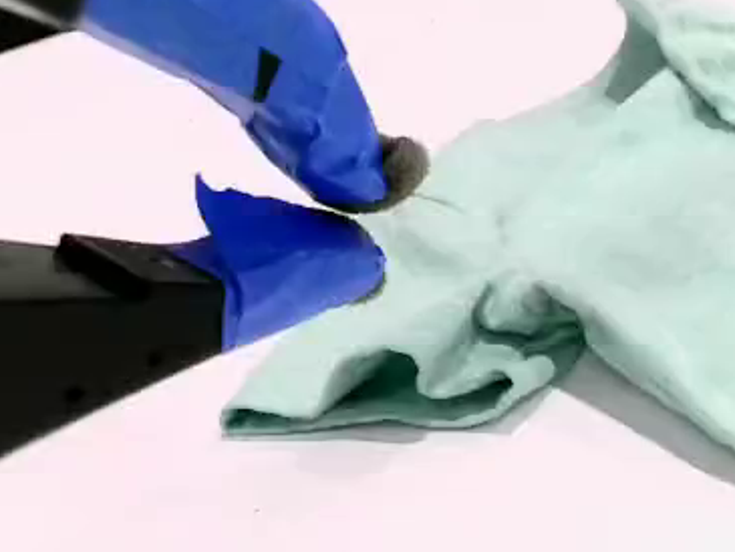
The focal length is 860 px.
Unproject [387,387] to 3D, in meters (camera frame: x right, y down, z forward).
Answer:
(0.005, 0.030, 0.213)

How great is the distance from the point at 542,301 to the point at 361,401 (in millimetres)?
54

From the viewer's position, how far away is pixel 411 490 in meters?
0.188

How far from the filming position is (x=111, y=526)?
0.209 m

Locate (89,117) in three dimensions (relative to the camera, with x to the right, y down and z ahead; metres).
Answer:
(-0.180, -0.115, 0.596)

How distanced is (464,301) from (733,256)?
0.228 ft

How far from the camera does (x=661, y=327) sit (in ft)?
0.635

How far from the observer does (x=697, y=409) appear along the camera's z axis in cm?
17.2

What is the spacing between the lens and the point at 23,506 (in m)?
0.228

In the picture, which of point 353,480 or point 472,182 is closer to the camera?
point 353,480

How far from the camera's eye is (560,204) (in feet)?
0.864

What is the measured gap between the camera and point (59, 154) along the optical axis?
525mm

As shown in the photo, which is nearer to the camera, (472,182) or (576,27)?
(472,182)

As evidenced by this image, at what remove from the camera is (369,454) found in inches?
8.00

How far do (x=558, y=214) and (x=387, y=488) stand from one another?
4.42 inches

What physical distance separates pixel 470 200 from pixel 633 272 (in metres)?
0.084

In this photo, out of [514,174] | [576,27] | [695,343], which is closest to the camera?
[695,343]

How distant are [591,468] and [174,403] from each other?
0.124m

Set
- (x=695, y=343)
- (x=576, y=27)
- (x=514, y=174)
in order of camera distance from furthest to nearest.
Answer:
(x=576, y=27) → (x=514, y=174) → (x=695, y=343)

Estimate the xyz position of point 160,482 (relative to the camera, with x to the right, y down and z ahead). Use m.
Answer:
(-0.049, 0.055, 0.219)

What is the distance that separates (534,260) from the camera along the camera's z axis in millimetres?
236

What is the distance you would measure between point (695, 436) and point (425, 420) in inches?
2.38
